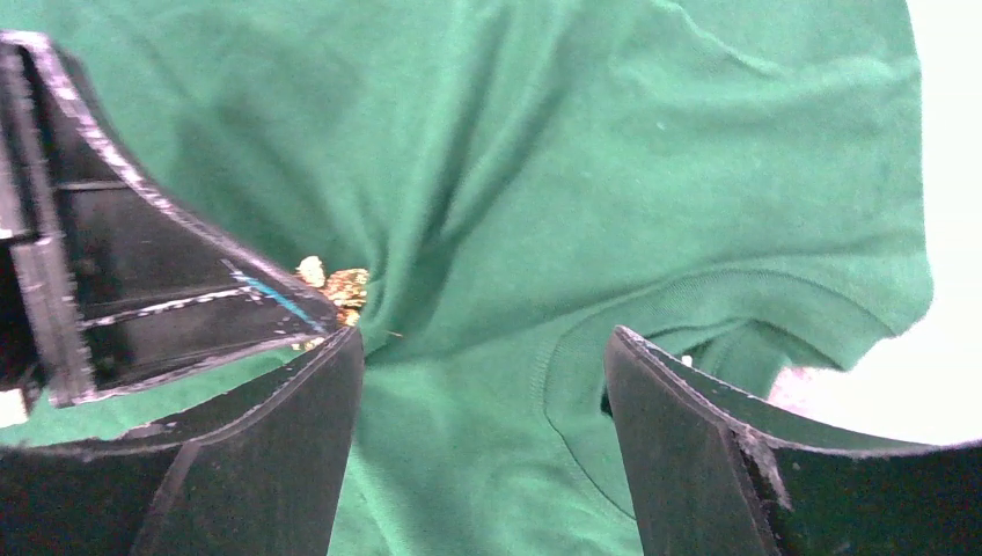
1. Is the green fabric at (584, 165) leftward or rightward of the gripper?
right
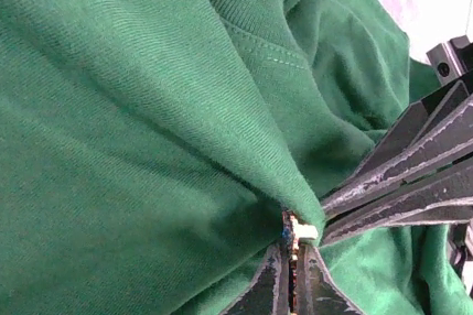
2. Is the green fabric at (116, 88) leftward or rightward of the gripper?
left
